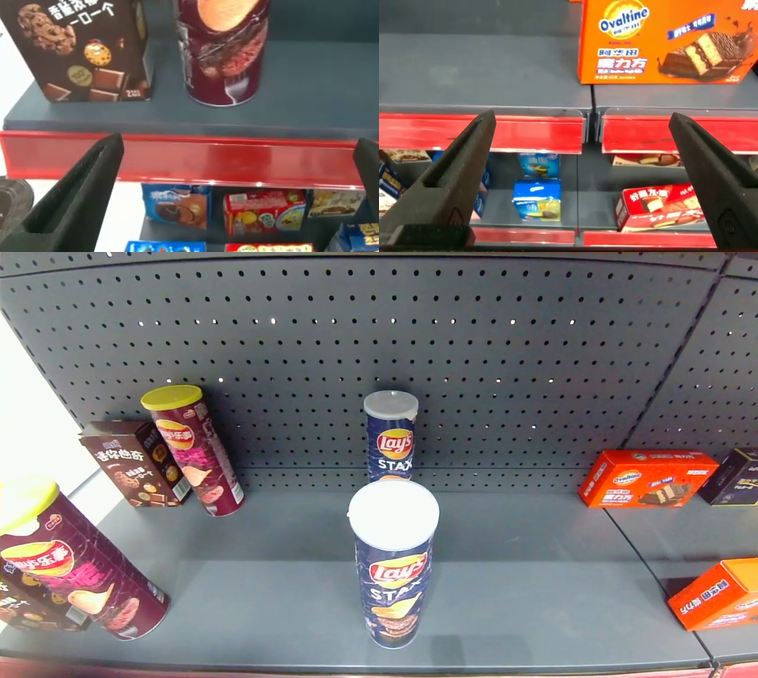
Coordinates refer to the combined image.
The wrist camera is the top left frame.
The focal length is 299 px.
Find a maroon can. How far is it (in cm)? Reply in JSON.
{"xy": [224, 51], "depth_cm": 20.6}
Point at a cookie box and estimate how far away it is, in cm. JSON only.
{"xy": [73, 46], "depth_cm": 20.9}
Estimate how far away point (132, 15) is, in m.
0.195
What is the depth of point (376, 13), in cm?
35.7
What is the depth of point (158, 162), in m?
0.226
